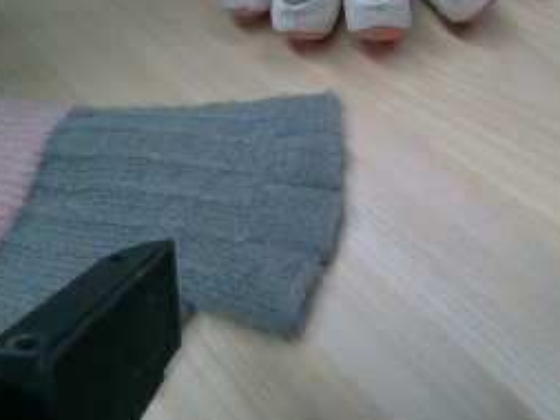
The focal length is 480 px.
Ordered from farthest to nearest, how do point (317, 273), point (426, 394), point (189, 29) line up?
point (189, 29) → point (317, 273) → point (426, 394)

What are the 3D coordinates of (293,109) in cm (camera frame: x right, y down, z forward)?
(0.6, -3.8, 18.4)

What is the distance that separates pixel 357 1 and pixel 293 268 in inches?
4.09

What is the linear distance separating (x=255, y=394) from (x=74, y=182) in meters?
0.099

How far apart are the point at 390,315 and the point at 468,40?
13.2 centimetres

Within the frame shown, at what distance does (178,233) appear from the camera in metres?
0.157

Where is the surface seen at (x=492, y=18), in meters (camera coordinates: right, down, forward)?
(0.095, -0.086, 0.206)

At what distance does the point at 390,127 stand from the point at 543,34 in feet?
0.284

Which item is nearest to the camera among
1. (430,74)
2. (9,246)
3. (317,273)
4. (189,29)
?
(317,273)

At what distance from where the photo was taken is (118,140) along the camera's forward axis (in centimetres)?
18.3

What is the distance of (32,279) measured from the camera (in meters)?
0.156

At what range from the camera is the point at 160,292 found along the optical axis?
0.279 feet

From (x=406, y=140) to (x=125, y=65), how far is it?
0.130m

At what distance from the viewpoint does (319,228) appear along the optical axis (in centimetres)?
15.1

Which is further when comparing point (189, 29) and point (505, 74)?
point (189, 29)

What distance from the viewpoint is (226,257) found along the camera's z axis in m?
0.150

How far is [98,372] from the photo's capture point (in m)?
0.068

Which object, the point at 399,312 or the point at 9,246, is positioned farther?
the point at 9,246

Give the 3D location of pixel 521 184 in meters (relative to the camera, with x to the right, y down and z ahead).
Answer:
(0.081, -0.009, 0.153)

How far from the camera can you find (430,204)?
0.155 m

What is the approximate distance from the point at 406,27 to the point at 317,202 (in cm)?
8.1

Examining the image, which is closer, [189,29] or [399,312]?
[399,312]

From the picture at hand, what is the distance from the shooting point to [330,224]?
15.1 centimetres
